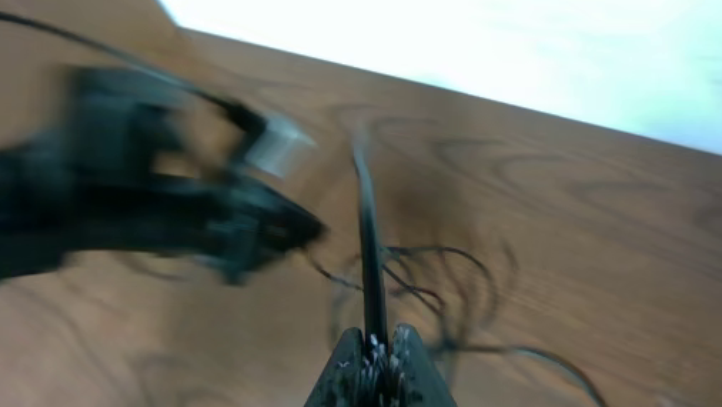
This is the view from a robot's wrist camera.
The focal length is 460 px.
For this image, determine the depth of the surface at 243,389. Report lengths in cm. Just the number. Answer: 57.3
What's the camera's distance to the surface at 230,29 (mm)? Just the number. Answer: 944
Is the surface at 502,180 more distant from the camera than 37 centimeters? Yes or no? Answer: yes
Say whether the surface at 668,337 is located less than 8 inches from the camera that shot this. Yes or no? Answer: no
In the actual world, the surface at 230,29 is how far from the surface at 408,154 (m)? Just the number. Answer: 0.510
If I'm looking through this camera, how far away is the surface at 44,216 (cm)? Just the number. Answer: 27.7
